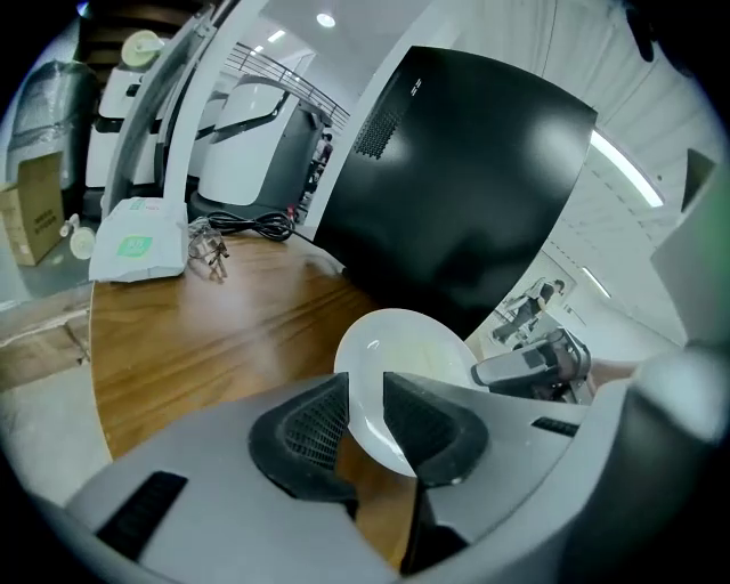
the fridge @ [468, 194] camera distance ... 23cm
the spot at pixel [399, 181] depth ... 28cm
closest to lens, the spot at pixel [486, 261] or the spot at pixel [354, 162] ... The spot at pixel [486, 261]
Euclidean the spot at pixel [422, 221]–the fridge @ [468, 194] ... 9cm
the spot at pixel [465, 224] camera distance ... 25cm
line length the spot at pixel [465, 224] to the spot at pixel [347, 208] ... 23cm
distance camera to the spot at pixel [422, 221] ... 28cm
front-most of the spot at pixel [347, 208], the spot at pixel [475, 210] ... The spot at pixel [475, 210]
